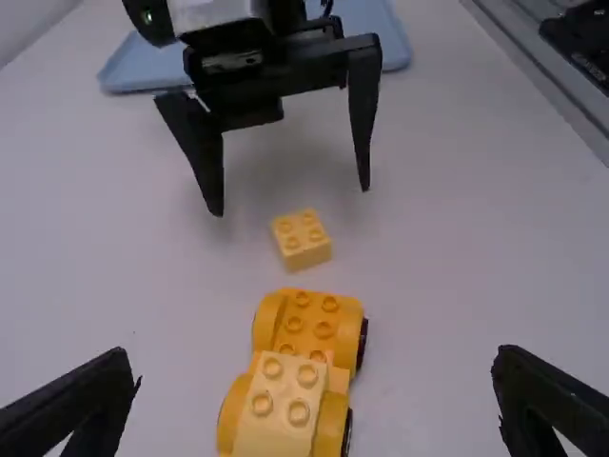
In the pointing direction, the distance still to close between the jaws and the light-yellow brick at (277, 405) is 1.5 inches.
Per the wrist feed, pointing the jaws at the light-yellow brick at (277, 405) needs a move down.
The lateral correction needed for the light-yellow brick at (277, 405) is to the left.
